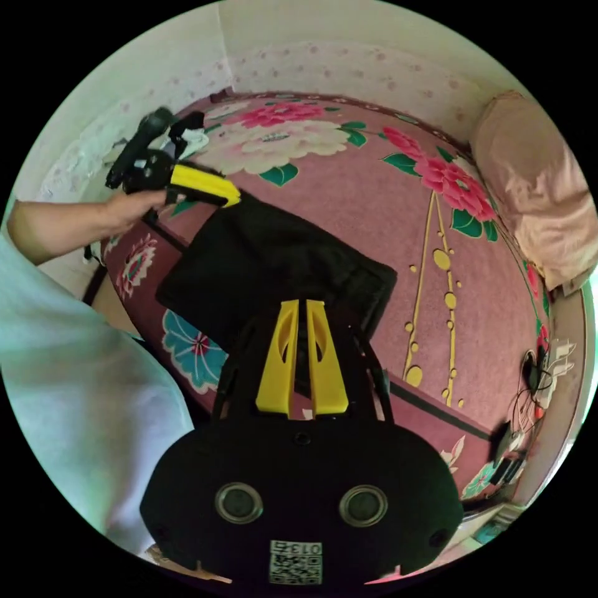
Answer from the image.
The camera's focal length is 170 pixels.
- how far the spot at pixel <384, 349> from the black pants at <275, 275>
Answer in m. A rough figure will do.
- 0.26 m
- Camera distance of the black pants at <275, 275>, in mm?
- 344 mm
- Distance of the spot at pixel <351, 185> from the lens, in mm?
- 453 mm
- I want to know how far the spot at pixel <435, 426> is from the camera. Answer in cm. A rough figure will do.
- 26 cm
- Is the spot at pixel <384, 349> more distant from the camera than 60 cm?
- No
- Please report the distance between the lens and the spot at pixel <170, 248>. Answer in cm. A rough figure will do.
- 40 cm
